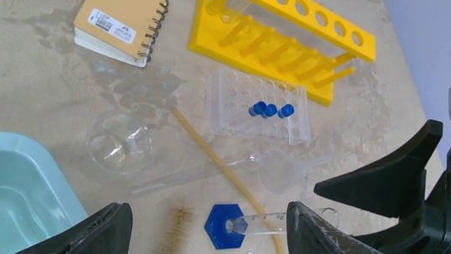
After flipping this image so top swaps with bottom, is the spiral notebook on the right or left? left
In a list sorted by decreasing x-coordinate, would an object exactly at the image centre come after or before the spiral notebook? before
